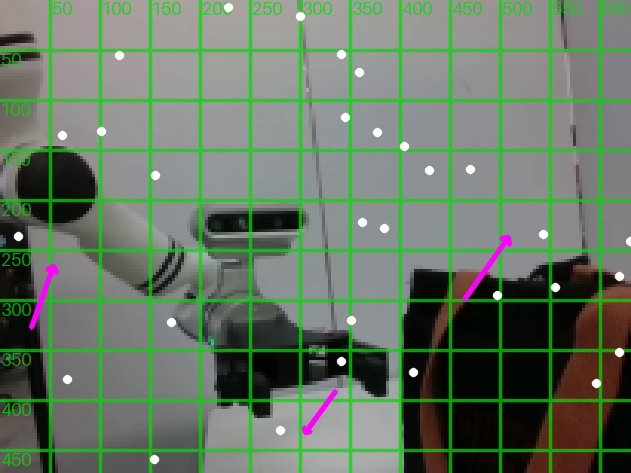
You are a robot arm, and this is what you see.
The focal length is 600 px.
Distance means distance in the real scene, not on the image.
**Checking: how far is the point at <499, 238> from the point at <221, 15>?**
~51.6 cm

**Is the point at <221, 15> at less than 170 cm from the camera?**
yes

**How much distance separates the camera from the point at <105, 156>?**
~80.4 cm

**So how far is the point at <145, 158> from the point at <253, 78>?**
~18.6 cm

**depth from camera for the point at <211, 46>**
~82.2 cm

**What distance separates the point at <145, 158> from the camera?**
~81.2 cm

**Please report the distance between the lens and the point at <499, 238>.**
~90.7 cm

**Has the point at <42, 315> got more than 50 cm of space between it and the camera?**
yes

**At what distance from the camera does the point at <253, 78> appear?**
~83.4 cm

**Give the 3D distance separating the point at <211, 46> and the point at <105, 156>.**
~20.7 cm

